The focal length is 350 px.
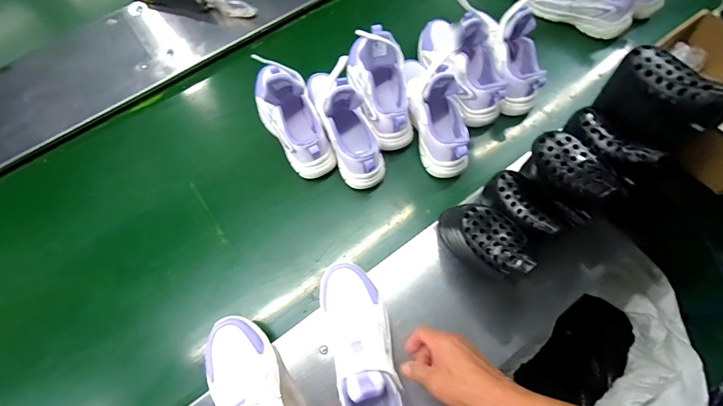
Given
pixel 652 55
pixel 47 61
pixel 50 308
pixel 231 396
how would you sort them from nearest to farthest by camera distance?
pixel 231 396, pixel 652 55, pixel 50 308, pixel 47 61

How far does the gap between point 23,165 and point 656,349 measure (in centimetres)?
134.5

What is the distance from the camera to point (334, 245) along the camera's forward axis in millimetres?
635

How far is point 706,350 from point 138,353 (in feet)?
5.72

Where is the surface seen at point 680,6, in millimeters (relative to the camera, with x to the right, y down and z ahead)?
(702, -432, 773)

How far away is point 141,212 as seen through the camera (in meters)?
0.66

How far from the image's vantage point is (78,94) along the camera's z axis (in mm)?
721

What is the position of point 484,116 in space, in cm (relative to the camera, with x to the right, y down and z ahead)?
(23.7, -16.7, 68.0)

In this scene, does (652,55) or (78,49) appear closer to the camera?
(652,55)

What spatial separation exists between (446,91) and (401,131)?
0.337 feet

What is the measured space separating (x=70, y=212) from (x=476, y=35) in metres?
0.83

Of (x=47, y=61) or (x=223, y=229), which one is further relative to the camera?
(x=47, y=61)

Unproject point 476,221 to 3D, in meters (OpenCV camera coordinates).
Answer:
(0.158, 0.025, 0.484)

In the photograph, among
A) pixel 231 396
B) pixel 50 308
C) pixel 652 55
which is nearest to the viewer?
pixel 231 396

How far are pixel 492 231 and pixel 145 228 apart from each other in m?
0.60

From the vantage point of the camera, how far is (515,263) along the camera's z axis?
44.9 centimetres

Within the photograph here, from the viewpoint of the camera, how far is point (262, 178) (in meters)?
0.67

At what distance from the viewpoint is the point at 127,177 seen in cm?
67.4

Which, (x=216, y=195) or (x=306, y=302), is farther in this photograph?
(x=216, y=195)

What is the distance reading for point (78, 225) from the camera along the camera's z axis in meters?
0.66

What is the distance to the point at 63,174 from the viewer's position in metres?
0.67

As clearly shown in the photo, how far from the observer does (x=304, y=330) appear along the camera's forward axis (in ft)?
1.82

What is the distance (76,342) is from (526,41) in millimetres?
1015
